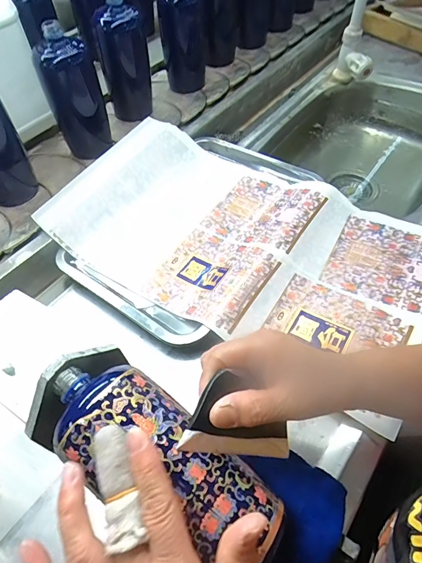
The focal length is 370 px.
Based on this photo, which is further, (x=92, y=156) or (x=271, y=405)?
(x=92, y=156)

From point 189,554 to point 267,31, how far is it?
42.63 inches

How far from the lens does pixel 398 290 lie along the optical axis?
447 millimetres

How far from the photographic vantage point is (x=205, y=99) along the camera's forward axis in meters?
0.726

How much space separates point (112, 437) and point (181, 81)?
72.3 cm

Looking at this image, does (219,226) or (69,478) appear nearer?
(69,478)

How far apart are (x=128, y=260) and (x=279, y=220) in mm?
220

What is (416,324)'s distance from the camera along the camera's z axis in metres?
0.418

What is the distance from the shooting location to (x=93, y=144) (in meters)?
0.634

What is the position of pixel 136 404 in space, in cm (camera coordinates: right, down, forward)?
(-5.2, 8.6, 25.9)

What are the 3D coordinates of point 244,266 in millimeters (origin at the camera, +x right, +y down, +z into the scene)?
(42, -19, 467)

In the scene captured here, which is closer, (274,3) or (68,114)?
(68,114)

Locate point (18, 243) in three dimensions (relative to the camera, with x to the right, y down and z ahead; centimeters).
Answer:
(-27.2, -5.4, 52.5)

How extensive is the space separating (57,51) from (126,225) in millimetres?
261

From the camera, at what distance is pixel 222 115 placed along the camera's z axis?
2.311ft

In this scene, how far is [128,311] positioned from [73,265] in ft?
0.400

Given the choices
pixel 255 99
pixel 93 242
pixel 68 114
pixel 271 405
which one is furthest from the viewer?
pixel 255 99

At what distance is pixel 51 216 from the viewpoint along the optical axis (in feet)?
1.690

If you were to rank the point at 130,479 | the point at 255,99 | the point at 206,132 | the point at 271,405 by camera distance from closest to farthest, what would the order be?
the point at 130,479
the point at 271,405
the point at 206,132
the point at 255,99

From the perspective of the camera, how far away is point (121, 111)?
2.343 feet

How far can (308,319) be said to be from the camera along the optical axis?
43.7 centimetres

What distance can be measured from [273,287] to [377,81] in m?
0.655

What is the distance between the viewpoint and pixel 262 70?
797 mm
